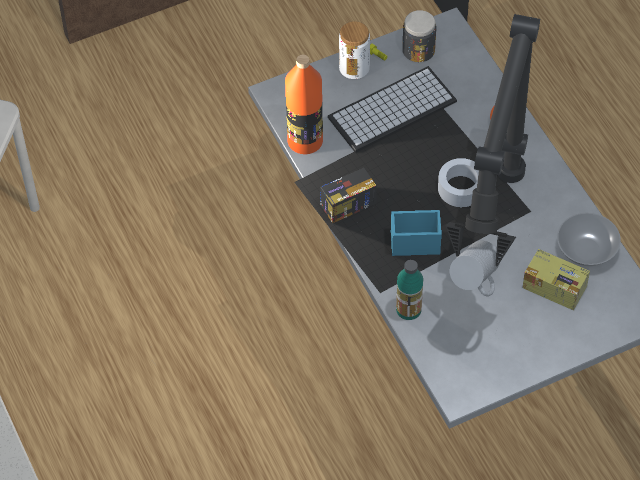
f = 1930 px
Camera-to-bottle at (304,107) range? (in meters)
4.61
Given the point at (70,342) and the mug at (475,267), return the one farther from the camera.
point at (70,342)
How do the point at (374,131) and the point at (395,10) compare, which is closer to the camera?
point at (374,131)
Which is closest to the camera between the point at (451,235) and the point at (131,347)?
point at (451,235)
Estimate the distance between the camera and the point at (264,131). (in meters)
5.78
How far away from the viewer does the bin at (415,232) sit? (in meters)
4.62
